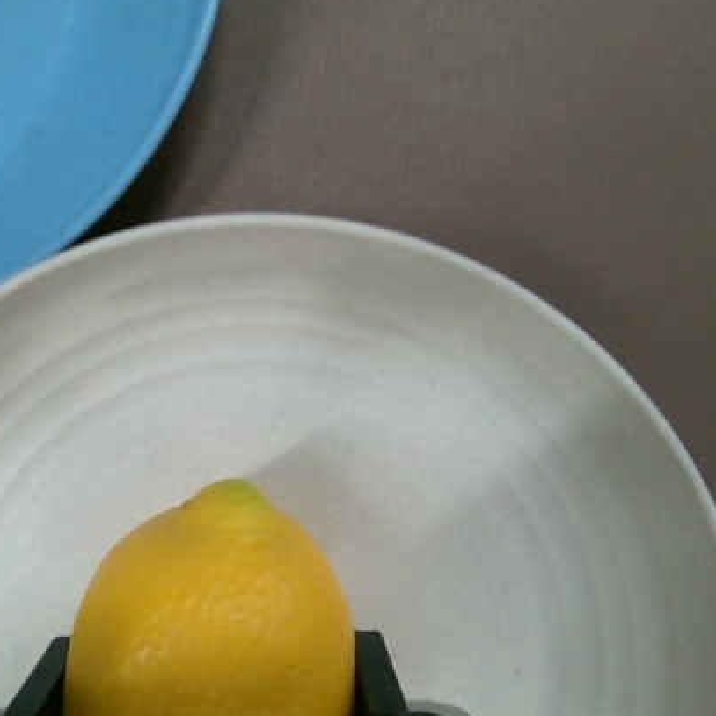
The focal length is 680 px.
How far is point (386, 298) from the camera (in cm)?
15.7
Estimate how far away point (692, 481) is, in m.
0.146
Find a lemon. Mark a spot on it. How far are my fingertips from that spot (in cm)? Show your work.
Where the fingertips would meet: pixel (216, 662), depth ≈ 16.4 cm
Lemon: pixel (211, 665), depth ≈ 11.8 cm
Forward = object depth - fingertip depth = 11.8 - 16.4 = -4.6 cm
Right of the fingertips ≈ 0.2 cm
Down from the fingertips ≈ -1.6 cm
Straight-line distance = sqrt(forward^2 + right^2 + down^2) = sqrt((-4.6)^2 + 0.2^2 + (-1.6)^2) = 4.9 cm
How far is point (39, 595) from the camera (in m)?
0.170
